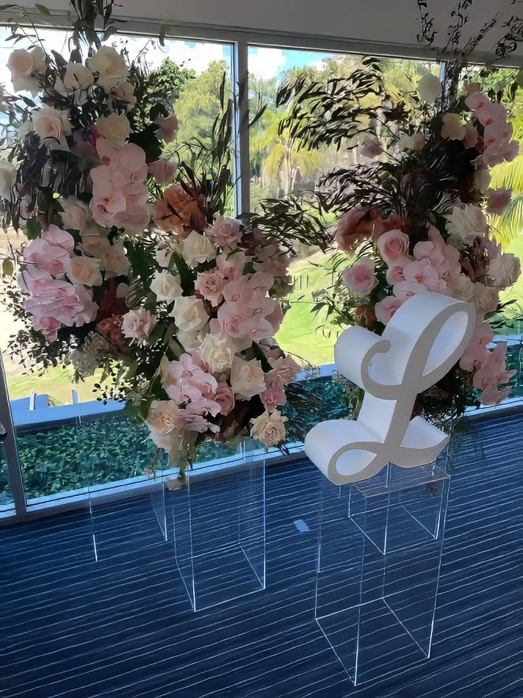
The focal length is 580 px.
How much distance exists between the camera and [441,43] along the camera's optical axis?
8.07ft

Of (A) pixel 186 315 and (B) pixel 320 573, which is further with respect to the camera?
(B) pixel 320 573

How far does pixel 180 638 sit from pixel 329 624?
51cm

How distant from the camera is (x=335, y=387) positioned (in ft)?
9.04

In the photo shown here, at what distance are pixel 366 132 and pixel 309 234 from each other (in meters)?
0.45

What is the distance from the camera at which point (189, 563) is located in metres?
2.16

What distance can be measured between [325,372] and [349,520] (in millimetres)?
1130

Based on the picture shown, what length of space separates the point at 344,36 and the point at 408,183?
1.00 m

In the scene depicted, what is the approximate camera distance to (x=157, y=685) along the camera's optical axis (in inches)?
70.6

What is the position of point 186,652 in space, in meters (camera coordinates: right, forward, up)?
(-0.25, 1.91, -1.00)

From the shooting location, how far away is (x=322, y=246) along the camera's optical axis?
5.80ft

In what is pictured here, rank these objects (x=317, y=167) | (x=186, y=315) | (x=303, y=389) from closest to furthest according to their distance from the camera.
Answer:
(x=186, y=315), (x=303, y=389), (x=317, y=167)

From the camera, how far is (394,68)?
2082 millimetres

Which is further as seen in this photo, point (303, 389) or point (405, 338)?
point (303, 389)

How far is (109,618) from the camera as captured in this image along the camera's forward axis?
2.05 meters

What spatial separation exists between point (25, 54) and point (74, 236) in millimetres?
441

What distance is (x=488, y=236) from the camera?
6.03ft

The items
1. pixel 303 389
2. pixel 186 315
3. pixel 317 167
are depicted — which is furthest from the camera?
pixel 317 167

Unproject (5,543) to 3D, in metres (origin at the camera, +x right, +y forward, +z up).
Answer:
(-1.09, 2.46, -0.82)

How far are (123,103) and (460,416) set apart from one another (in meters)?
1.51

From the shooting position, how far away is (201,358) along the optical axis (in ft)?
4.95

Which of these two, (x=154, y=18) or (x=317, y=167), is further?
(x=317, y=167)

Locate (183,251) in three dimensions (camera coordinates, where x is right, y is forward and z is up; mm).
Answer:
(-202, 1497, 252)
